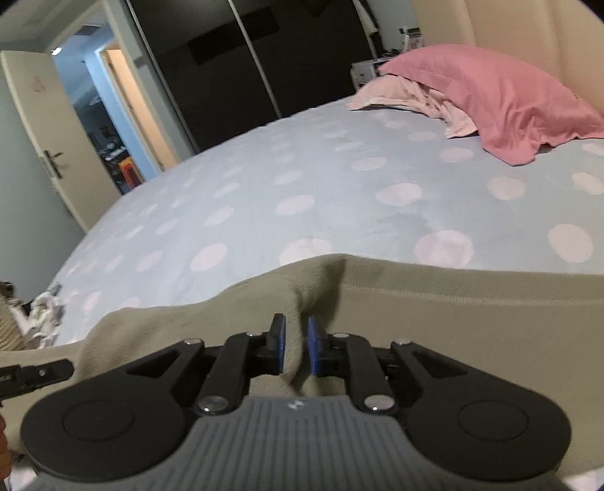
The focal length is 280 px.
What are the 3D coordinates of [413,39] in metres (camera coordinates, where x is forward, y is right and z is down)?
(1.194, 0.666, -1.251)

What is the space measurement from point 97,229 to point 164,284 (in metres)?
0.921

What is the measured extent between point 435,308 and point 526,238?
6.55 inches

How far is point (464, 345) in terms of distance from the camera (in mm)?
192

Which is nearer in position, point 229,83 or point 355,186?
point 355,186

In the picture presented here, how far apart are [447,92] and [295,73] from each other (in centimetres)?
165.5

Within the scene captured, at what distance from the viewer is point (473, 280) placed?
230 millimetres

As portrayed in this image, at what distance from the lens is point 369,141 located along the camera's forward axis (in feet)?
2.113

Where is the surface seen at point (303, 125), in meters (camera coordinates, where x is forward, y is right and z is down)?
(0.999, 0.014, -0.490)

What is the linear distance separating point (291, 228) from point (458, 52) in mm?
683

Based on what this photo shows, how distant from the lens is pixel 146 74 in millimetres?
1631

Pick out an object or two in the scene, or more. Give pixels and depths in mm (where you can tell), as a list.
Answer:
- wardrobe (227, 56): 1701 mm
- white cloth (42, 313)
- olive garment (453, 320): 213 mm
- spotted cover (265, 189): 611 mm
- pillow (509, 101): 380 mm
- cream door (45, 132)

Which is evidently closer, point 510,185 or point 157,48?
point 510,185

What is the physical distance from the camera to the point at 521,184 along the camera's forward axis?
0.331m

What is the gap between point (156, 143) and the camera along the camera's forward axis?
308.9cm

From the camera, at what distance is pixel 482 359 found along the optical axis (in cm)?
17.6

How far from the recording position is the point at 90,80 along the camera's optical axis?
8.313 ft
